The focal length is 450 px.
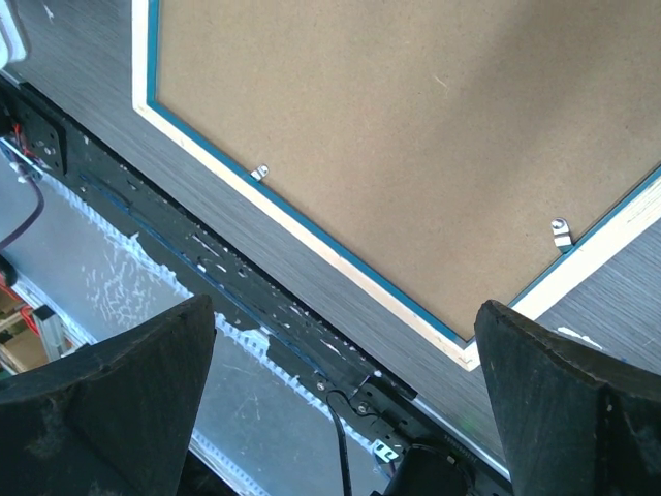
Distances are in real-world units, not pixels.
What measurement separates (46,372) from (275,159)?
254 mm

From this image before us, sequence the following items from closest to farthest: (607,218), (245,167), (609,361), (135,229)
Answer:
(609,361) → (607,218) → (245,167) → (135,229)

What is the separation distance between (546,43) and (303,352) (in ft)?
1.142

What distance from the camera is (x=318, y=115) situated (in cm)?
28.2

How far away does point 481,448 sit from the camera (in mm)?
376

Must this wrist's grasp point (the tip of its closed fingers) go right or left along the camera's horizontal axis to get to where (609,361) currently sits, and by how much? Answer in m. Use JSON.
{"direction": "right", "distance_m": 0.053}

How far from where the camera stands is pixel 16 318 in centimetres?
330.5

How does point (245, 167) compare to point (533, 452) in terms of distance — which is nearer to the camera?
point (533, 452)

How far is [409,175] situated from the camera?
0.267m

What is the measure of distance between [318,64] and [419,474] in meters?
0.328

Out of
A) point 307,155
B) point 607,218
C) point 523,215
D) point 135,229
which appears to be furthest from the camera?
point 135,229

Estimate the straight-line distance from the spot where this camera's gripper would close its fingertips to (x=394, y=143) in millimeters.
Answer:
143

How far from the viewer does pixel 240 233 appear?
412 mm

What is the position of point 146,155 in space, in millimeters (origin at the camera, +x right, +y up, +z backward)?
(-175, 88, -434)

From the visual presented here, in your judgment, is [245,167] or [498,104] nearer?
[498,104]

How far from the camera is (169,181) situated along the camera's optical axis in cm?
43.3

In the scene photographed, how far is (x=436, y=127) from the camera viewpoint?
0.244m

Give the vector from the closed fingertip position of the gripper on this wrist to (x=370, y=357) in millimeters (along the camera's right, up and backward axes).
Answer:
(32, -79, -255)

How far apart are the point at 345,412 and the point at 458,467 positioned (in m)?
0.120

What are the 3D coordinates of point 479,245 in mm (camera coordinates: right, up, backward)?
(90, 2, -265)

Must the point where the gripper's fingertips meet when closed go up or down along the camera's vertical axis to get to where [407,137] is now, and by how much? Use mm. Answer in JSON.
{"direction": "up", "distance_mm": 83}

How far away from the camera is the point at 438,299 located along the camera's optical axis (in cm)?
30.4

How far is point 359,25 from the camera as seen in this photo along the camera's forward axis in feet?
0.797

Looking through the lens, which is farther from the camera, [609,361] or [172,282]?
[172,282]

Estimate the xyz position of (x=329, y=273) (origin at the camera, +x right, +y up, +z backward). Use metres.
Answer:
(0.000, -0.021, -0.371)

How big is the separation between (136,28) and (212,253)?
0.687ft

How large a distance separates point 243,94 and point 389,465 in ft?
1.249
